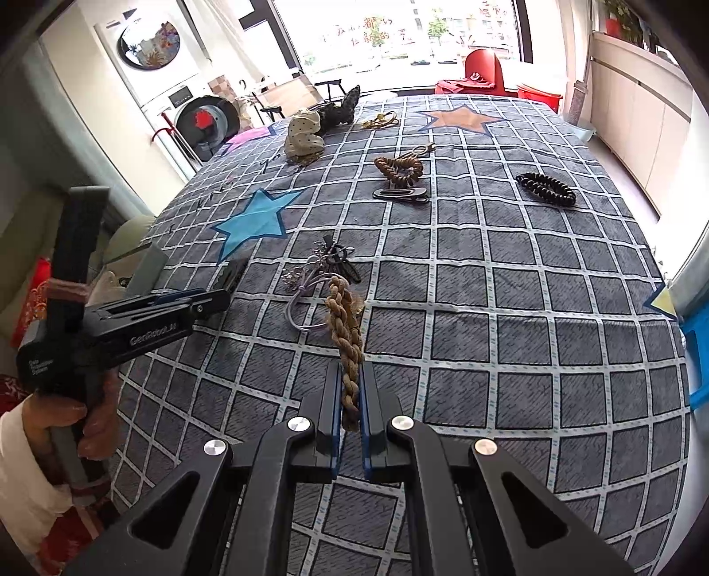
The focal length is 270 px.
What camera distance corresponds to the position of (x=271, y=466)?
2.34 inches

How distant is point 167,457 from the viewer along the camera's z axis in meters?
0.163

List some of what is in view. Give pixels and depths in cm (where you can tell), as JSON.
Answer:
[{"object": "brown braided hair band", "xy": [346, 332]}, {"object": "black coil", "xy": [547, 188], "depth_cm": 19.7}]

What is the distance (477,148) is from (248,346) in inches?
12.94

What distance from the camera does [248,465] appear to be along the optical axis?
63 millimetres

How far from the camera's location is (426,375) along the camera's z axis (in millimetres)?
152

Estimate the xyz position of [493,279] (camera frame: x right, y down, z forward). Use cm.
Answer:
(10.3, -1.7, 17.1)

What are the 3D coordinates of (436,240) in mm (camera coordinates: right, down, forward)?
(71, -49, 205)

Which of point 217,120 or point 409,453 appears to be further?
point 217,120

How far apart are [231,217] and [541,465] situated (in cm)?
39.2

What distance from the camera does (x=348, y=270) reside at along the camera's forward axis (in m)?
0.210

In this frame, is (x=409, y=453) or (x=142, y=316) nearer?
(x=409, y=453)

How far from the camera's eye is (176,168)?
107.1 centimetres

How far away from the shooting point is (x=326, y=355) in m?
0.178

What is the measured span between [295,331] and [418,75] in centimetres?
218.3

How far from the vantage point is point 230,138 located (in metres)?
1.556

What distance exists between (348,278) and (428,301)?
6.4 centimetres

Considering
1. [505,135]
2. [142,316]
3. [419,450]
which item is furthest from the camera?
[505,135]
